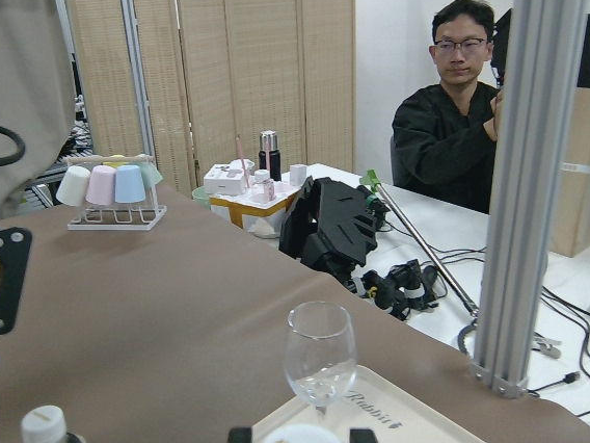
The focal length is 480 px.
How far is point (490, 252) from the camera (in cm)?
58.9
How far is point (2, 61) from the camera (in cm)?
177.6
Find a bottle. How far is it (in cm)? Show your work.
Pixel: (269, 136)
Edges: (270, 130), (270, 171)
Apparent size = 171 - 130 = 41 px
True size ≈ 12.6 cm
Distance = focal length * true size / apparent size = 480 * 12.6 / 41 = 147.5 cm
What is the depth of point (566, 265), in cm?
110.5
